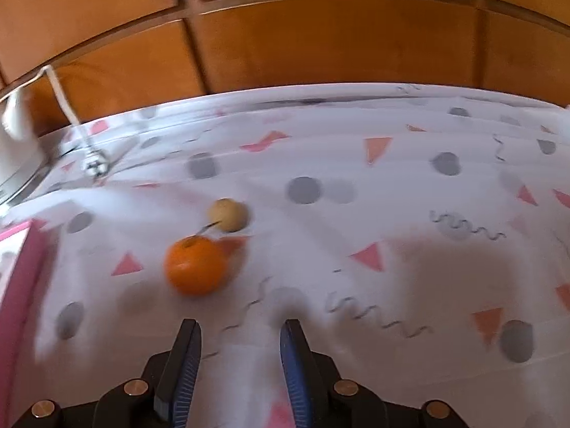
Measured across, the small tan round fruit seen at 231,216 comes to 32 millimetres.
Given the cloth seen at 463,245 and the tray, the farther one from the lens is the tray.
